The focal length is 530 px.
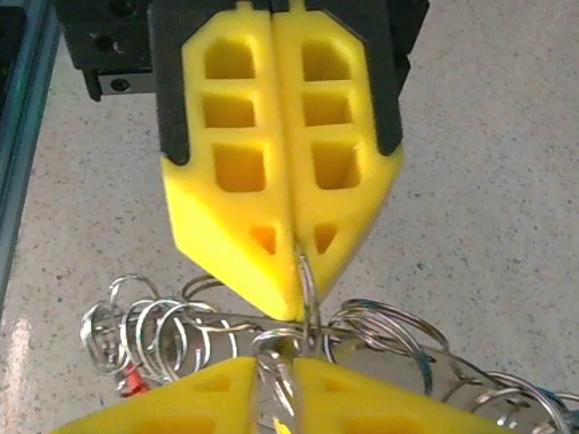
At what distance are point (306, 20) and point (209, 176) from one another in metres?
0.041

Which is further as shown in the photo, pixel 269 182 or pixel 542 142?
pixel 542 142

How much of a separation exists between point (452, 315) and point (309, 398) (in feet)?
0.996

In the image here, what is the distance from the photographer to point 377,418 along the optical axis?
0.240ft

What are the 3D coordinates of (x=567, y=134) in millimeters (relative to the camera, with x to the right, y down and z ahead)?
(250, -75, 475)

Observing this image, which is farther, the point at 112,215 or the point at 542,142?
the point at 542,142

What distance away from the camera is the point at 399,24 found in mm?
150

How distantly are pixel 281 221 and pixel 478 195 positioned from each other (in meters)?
0.353

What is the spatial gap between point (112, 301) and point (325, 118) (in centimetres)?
25.6

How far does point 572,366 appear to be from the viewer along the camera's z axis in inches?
13.59

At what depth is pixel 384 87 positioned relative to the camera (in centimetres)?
11.1

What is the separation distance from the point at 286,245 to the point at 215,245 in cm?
1.5

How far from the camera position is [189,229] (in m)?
0.109

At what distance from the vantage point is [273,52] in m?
0.109

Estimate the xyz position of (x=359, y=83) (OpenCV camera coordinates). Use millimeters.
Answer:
(15, -28, 111)

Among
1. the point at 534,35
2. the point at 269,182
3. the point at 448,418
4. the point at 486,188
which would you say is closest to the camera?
the point at 448,418

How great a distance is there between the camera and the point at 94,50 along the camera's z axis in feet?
0.453

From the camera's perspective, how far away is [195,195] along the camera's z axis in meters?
0.101

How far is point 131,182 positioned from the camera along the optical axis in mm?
393

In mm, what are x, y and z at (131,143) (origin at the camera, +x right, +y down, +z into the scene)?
(-127, -59, 415)

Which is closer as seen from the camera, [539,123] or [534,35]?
[539,123]

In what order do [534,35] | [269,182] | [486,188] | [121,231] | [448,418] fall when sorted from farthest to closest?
[534,35]
[486,188]
[121,231]
[269,182]
[448,418]

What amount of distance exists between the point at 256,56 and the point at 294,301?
0.051 metres
